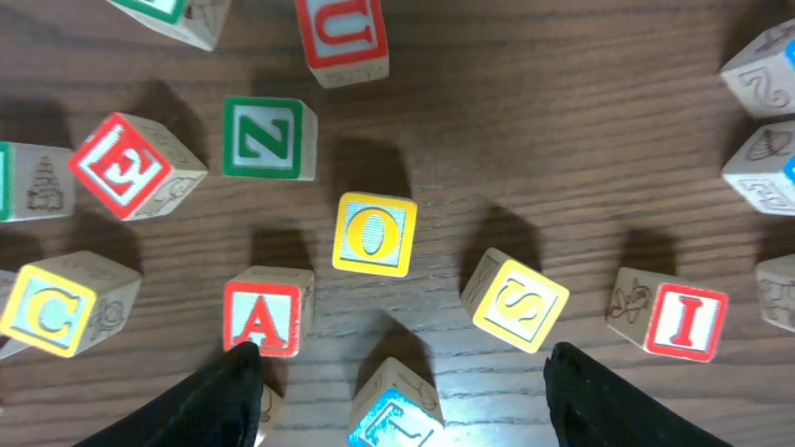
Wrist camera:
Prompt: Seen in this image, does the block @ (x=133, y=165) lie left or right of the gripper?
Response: Left.

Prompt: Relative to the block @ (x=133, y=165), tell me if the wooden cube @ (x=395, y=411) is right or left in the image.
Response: Right.

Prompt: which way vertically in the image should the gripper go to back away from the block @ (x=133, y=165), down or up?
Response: Down.

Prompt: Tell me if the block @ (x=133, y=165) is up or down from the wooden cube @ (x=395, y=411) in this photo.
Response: Up.

